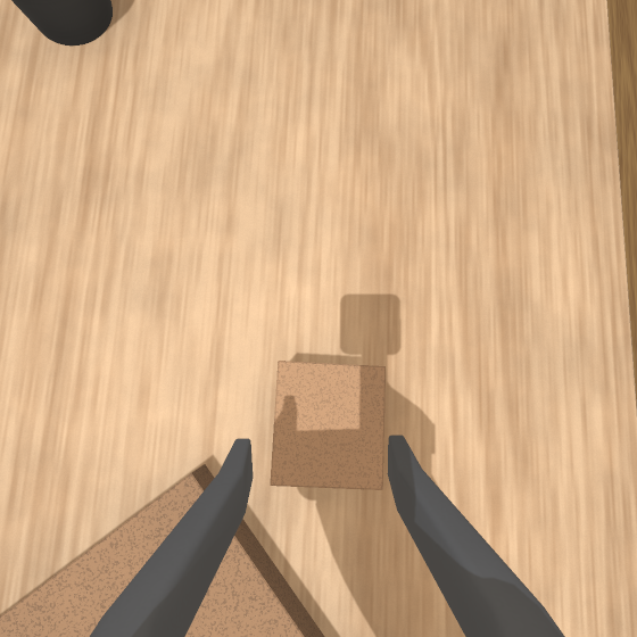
1. Test item: indicate whether point x=477, y=140 is located left or right of the gripper.
Right
2. to reach point x=259, y=496 the gripper should move how much each direction in its frame
A rough figure will do.
0.04 meters left, 0.12 meters down, 0.14 meters forward
3. Tell me the gap between the fingertips and the box at x=329, y=425. A rough figure will do.
Approximately 0.10 meters
